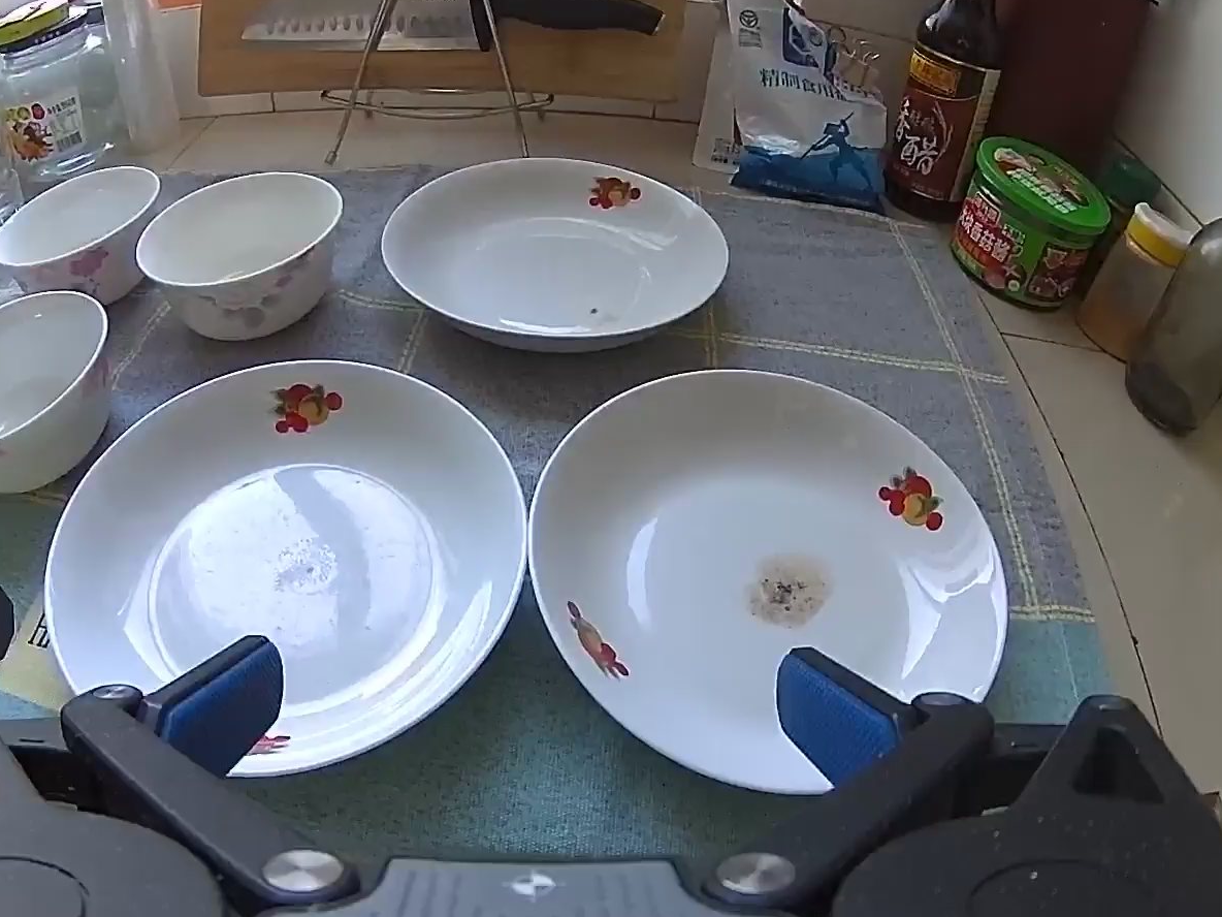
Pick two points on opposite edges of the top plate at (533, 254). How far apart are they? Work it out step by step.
True span ≈ 18.1 cm
Edges: (383, 254), (728, 254)
Apparent span = 728 - 383 = 345 px
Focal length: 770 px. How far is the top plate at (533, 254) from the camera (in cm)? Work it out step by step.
Distance = focal length * true span / apparent span = 770 * 18.1 / 345 = 40.4 cm
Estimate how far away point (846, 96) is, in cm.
47.8
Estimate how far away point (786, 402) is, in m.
0.319
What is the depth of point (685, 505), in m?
0.307
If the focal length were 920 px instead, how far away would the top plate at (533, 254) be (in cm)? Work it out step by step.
Distance = focal length * true span / apparent span = 920 * 18.1 / 345 = 48.3 cm
